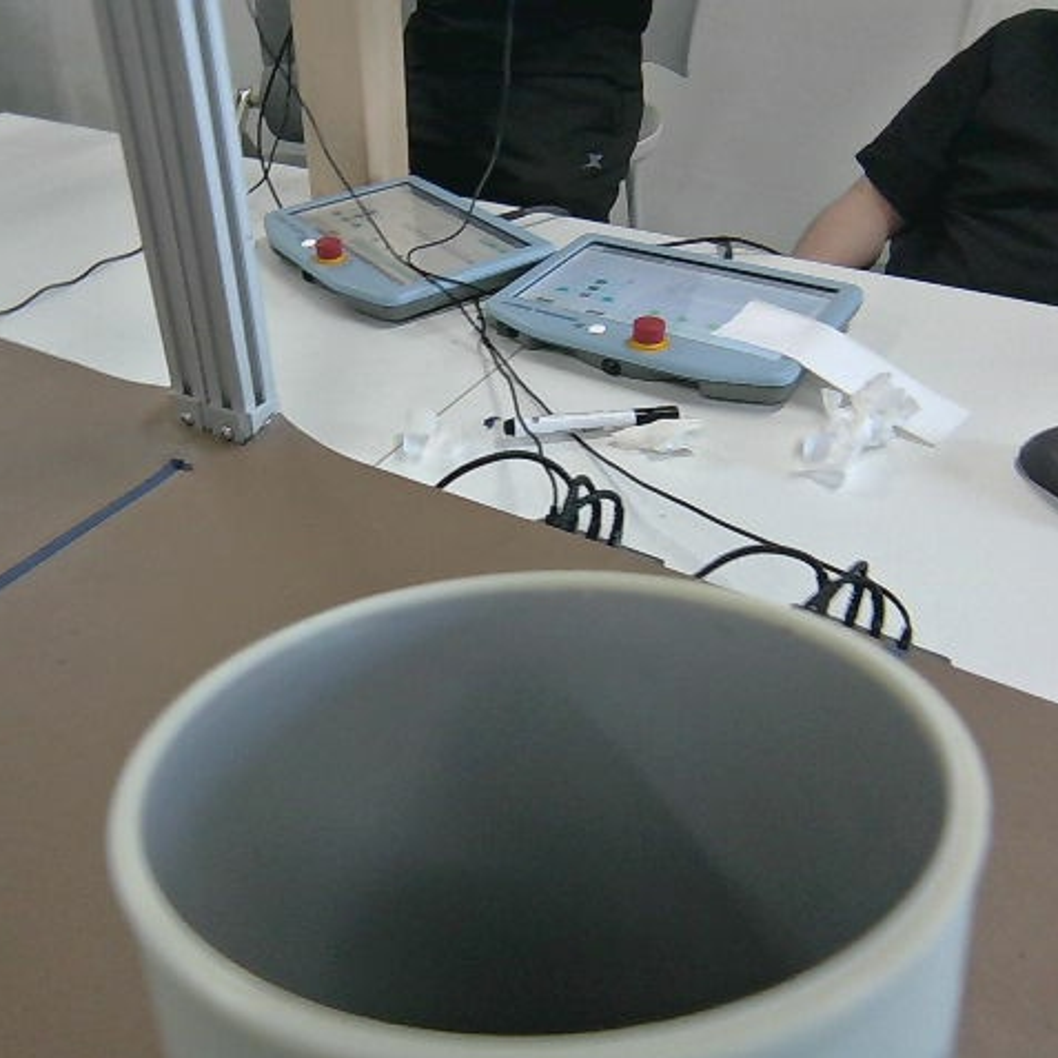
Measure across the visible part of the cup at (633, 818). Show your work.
True size ~ 9.1 cm
Opposite edges: (112, 818), (988, 818)
Size in pixels = 988 - 112 = 876 px
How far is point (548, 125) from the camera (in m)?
1.414
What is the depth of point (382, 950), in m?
0.142
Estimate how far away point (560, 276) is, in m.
1.004
